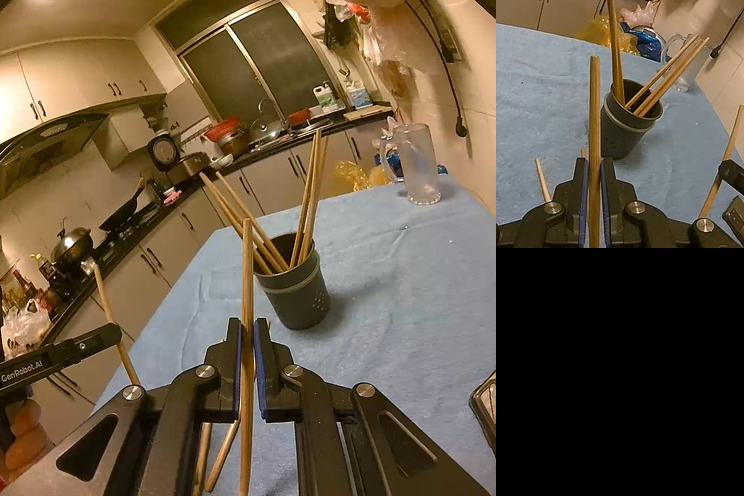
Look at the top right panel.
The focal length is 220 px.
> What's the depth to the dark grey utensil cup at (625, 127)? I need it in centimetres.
28.7 cm, roughly.
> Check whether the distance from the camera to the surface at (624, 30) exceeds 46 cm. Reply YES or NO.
YES
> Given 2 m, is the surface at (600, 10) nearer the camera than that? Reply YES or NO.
YES
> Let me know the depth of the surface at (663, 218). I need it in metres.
About 0.076 m from the camera.
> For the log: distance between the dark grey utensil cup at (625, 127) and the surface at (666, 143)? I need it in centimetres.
It comes to 16.0 cm.
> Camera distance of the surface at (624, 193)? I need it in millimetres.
Somewhere near 92 mm.
